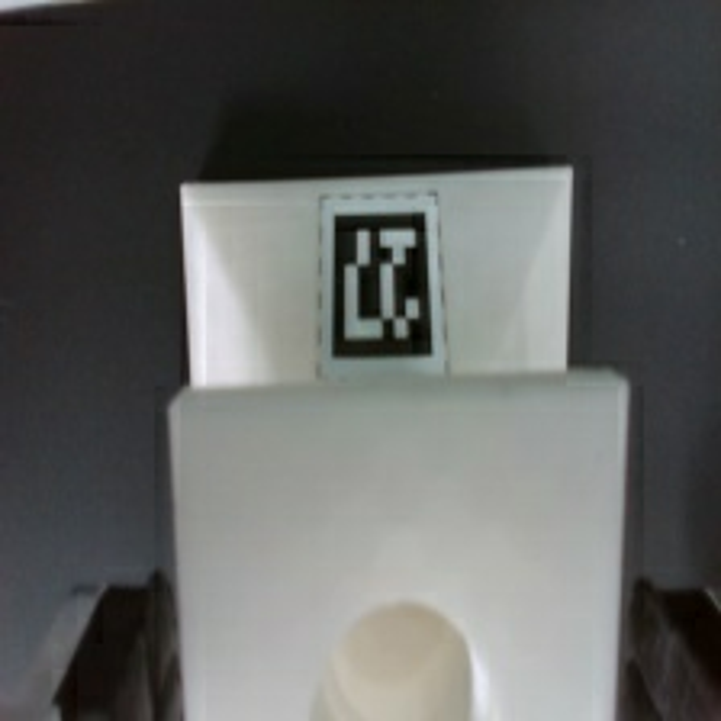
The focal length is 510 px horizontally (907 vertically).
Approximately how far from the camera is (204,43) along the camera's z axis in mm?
118

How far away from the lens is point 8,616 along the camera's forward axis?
0.432 ft

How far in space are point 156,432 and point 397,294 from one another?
0.214 ft

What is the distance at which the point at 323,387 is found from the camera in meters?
0.064

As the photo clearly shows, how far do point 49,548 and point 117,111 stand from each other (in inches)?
2.55

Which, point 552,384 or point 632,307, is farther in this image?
point 632,307

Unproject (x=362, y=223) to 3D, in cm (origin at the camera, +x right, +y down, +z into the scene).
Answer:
(-0.1, -1.6, 10.8)

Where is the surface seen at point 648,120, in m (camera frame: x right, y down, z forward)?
(0.068, -0.032, 0.122)

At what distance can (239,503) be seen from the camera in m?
0.063

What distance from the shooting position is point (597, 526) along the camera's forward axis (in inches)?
2.51

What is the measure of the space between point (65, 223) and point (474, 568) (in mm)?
108

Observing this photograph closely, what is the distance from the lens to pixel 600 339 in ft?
0.418

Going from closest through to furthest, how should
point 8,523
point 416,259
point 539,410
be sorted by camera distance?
point 539,410, point 416,259, point 8,523

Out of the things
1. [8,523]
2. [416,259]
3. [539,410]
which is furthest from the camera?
[8,523]

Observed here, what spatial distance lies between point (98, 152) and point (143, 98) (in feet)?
0.043

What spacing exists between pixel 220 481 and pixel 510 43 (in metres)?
0.092

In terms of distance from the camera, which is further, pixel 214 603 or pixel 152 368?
pixel 152 368

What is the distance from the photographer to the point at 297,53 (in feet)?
0.390

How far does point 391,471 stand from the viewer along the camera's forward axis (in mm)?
63

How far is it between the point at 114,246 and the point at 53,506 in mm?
41

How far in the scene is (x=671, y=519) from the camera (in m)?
0.133

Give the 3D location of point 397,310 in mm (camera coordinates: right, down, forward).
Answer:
(7, -5, 106)
